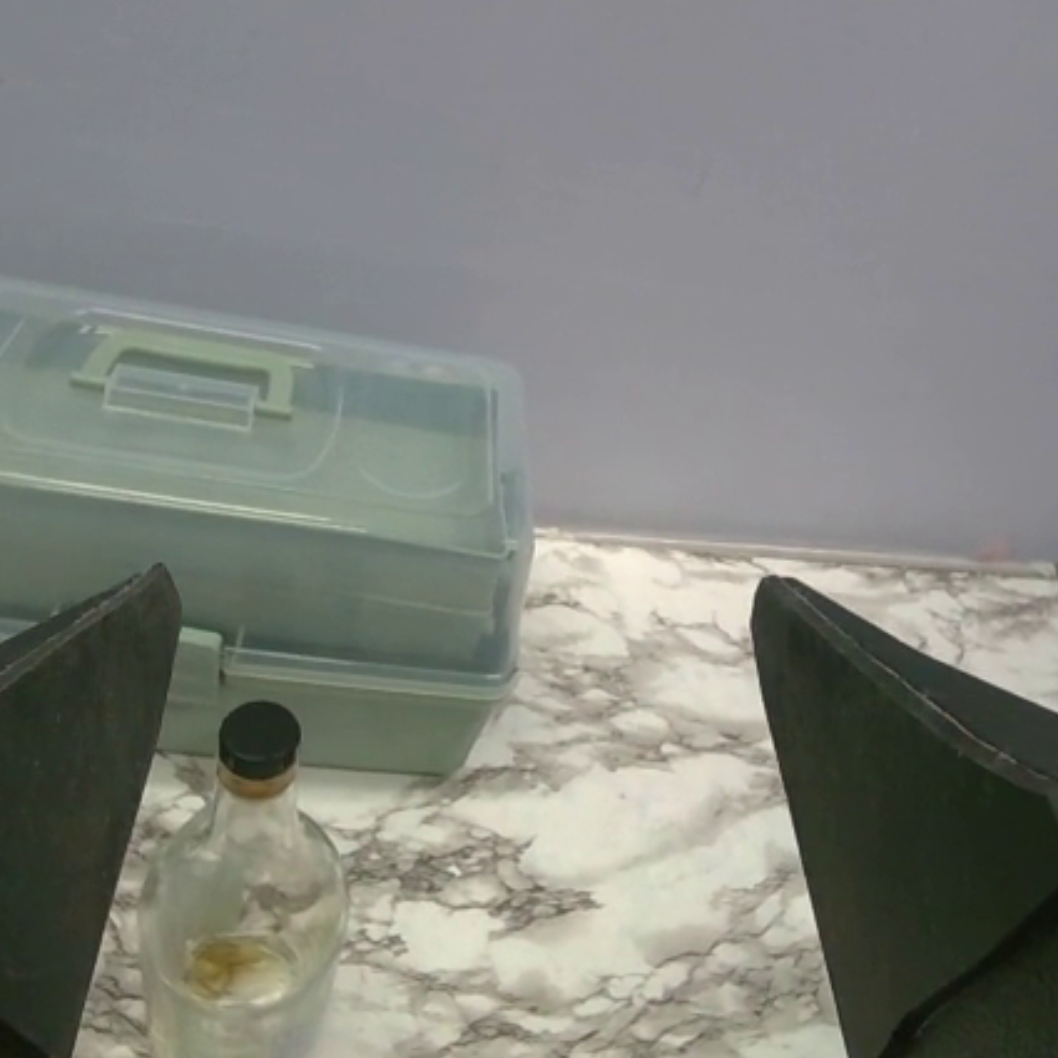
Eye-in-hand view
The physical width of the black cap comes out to 0.026m.
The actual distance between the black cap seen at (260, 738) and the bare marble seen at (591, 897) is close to 0.335m.
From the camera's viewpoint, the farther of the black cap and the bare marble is the bare marble.
